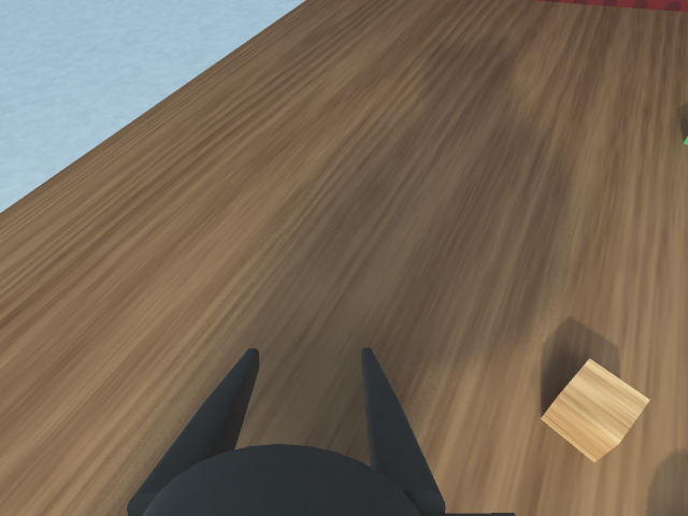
depth from camera for the block at pixel <595, 411>
Report lengths in inches. Number only. -> 6.5
How far off is the spot at pixel <423, 215> from whoever took this picture (inches)? Number only. -> 11.0
From where the camera stands, is the spot at pixel <516, 249> or the spot at pixel <192, 133> closer? -> spot at pixel <516, 249>
Range to the spot at pixel <344, 72> (inches)? Number only. -> 16.6
How far from the camera would you say the spot at pixel <323, 364> is (inches)? Number only. -> 8.4
distance camera the spot at pixel <625, 116>
Report lengths in inches. Number only. -> 13.1
